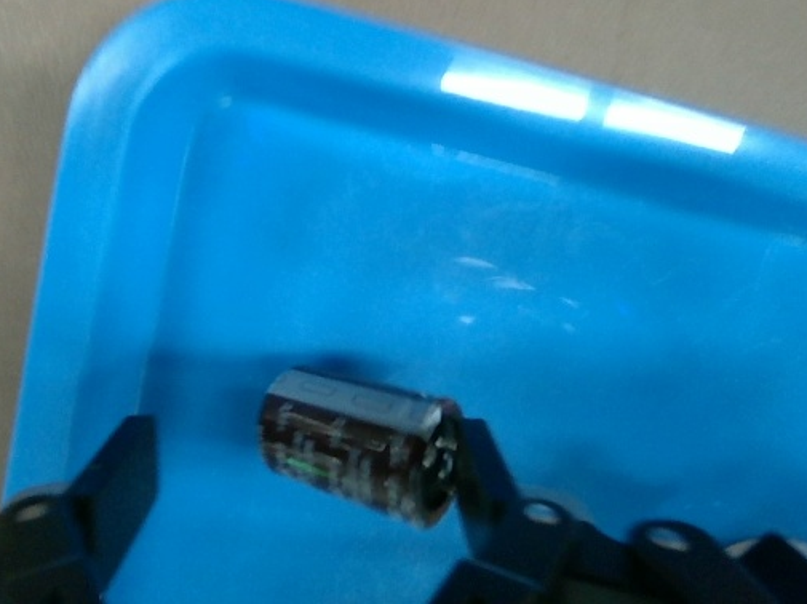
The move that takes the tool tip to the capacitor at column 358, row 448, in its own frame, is 1 cm right, 1 cm up and 2 cm back.
